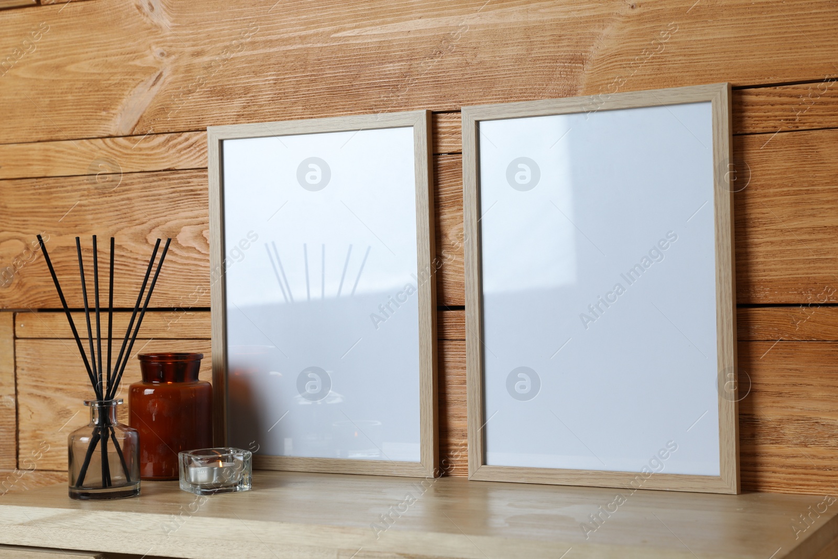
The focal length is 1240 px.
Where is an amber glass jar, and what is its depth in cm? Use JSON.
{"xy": [168, 412], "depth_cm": 110.2}
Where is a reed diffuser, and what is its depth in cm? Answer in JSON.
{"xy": [106, 433], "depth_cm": 105.3}
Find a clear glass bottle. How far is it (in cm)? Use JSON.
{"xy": [103, 456], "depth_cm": 104.8}
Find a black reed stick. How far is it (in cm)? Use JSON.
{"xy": [128, 353], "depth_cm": 111.0}
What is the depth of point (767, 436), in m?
1.032
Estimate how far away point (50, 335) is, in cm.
122.7
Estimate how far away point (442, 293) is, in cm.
111.7
